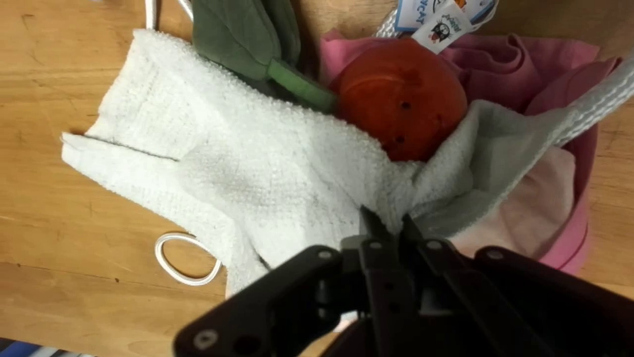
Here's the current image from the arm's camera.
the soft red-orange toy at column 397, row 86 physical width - 2 in
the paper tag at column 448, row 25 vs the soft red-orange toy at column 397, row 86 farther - the paper tag
